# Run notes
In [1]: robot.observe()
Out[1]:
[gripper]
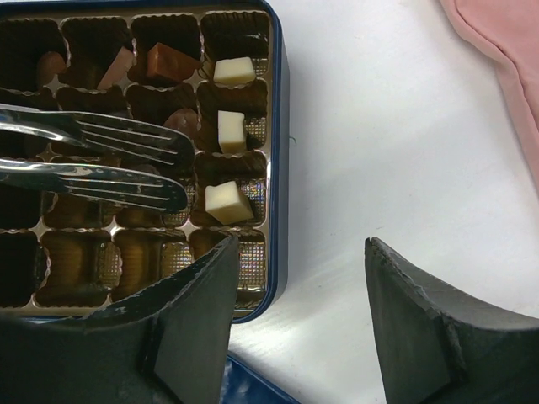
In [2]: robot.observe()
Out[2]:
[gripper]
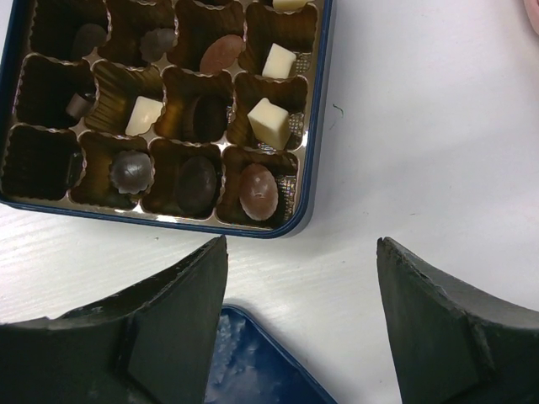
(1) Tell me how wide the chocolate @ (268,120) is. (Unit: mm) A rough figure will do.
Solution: 27 millimeters
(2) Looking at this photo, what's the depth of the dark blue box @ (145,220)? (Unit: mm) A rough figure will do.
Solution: 195 millimeters
